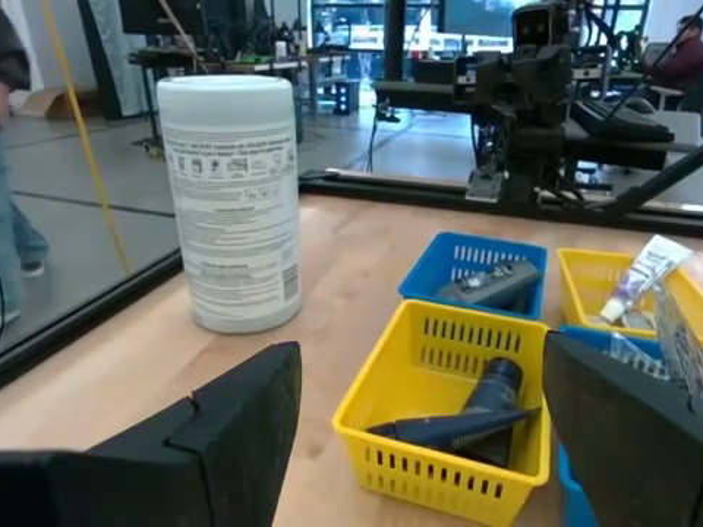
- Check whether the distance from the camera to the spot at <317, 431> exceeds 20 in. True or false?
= False.
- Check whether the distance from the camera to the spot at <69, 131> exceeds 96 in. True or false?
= True.
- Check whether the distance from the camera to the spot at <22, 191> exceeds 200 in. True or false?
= False.
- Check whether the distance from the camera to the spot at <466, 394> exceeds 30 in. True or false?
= False.
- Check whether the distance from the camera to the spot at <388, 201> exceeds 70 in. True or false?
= False.
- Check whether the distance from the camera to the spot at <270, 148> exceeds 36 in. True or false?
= False.
